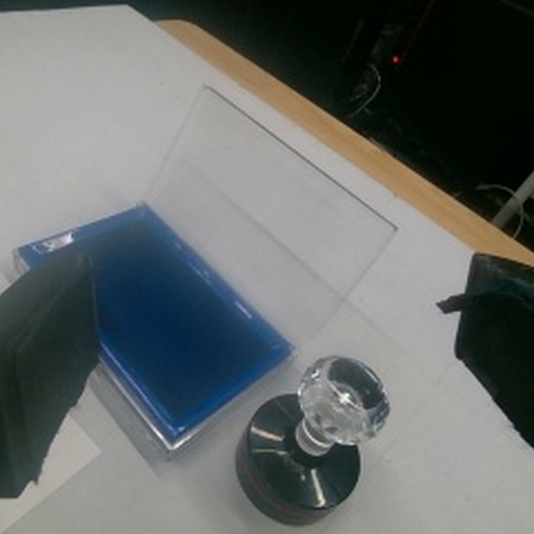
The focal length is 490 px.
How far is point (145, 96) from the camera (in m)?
0.436
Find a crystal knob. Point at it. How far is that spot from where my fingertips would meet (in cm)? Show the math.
Where the fingertips would meet: at (277, 295), depth ≈ 11.2 cm
Crystal knob: at (343, 394), depth ≈ 18.0 cm
Forward = object depth - fingertip depth = 18.0 - 11.2 = 6.8 cm
Right of the fingertips ≈ 3.0 cm
Down from the fingertips ≈ 4.1 cm
Total distance = √(forward² + right² + down²) = √(6.8² + 3.0² + 4.1²) = 8.5 cm
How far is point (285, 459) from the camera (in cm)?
20.4
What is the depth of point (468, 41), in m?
1.681
